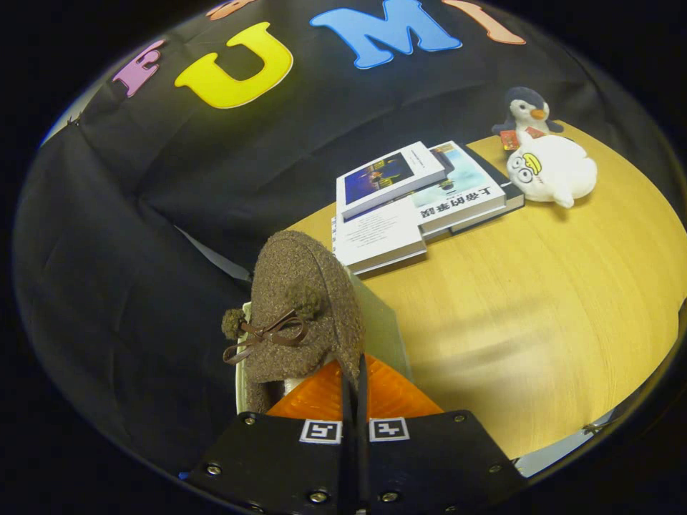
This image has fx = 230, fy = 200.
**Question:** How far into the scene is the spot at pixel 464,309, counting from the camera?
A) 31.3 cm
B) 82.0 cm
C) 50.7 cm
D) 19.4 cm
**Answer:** A)

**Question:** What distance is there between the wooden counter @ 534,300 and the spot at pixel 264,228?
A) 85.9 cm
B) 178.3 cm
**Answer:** A)

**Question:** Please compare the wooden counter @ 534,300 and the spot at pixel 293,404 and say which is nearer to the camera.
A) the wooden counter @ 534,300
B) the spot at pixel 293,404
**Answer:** B)

